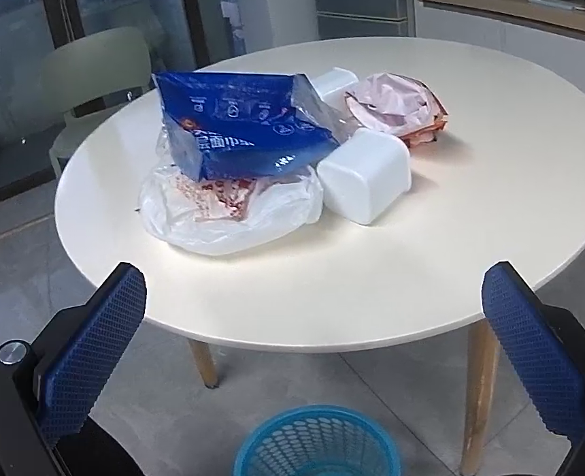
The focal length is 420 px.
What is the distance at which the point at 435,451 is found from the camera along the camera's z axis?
32.85 inches

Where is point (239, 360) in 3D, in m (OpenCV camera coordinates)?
(-0.149, 0.347, 1.136)

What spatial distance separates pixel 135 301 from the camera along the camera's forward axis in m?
0.114

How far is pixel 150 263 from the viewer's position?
14.05 inches

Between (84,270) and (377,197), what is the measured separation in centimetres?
27.3

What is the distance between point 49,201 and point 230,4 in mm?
1502

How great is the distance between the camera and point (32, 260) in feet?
5.199

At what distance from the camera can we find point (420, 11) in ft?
4.446

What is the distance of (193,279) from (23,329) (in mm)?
1349

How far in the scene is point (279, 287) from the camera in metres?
0.316

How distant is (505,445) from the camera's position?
0.793 meters

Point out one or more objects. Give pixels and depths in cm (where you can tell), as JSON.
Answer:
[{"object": "white foam box", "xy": [365, 177], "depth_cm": 32.2}, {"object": "round white table", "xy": [483, 261]}, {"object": "pink wrapper", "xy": [392, 102], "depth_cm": 38.3}, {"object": "blue plastic bag", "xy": [243, 129], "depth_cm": 34.4}, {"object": "blue mesh waste basket", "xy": [318, 470]}, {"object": "green chair", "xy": [93, 88], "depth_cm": 154.0}]

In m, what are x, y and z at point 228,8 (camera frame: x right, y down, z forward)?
(-0.384, -1.296, 2.123)

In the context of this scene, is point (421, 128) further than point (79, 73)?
No

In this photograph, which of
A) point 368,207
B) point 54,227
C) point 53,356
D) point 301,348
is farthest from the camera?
point 54,227

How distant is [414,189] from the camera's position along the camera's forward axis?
38.2cm

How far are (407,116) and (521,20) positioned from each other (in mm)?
1017

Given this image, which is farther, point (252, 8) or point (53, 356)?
point (252, 8)
